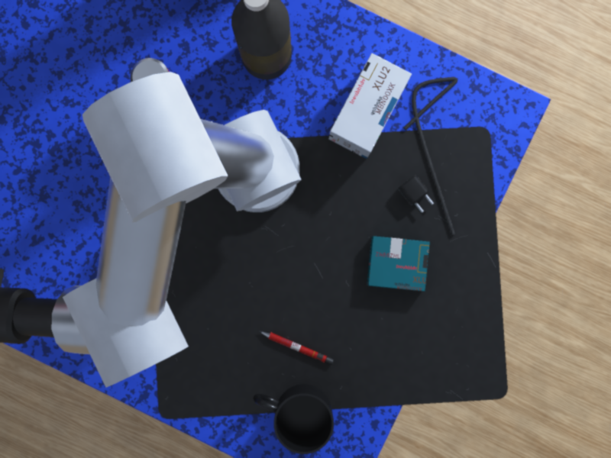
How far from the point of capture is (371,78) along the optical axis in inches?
48.78

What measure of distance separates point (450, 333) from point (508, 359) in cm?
85.0

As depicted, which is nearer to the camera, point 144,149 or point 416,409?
point 144,149

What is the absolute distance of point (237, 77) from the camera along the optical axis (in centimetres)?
132.0

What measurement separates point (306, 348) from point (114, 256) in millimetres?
514

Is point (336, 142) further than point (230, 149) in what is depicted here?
Yes

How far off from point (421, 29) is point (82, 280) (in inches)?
45.97

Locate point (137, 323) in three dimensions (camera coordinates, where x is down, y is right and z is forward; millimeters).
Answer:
(96, -171, 891)

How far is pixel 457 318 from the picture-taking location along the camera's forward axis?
1307mm

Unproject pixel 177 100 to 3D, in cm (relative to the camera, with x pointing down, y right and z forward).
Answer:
(-11.5, -11.4, 78.0)

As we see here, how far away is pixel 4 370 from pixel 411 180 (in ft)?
4.140

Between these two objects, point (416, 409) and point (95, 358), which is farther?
point (416, 409)

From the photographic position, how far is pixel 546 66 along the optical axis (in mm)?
2123

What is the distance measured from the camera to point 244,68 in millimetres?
1321

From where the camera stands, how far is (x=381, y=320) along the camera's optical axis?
1.307m

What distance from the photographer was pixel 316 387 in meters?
1.300

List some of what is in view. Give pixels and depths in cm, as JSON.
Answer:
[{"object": "box", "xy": [398, 263], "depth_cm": 128.2}]

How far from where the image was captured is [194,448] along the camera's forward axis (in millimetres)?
2089
